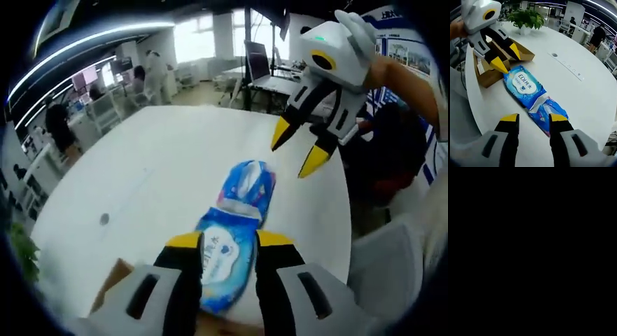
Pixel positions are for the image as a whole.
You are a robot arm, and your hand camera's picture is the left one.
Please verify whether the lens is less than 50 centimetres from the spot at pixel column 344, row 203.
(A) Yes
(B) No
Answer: A
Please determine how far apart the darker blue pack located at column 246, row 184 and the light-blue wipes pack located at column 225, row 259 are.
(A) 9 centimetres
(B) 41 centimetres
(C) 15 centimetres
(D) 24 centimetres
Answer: C
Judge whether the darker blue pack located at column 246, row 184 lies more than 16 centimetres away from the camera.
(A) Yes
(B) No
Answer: A
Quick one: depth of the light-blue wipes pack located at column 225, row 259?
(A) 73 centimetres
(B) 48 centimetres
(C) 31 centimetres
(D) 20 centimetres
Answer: D
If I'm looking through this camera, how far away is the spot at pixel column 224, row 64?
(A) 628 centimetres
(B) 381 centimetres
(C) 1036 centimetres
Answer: B
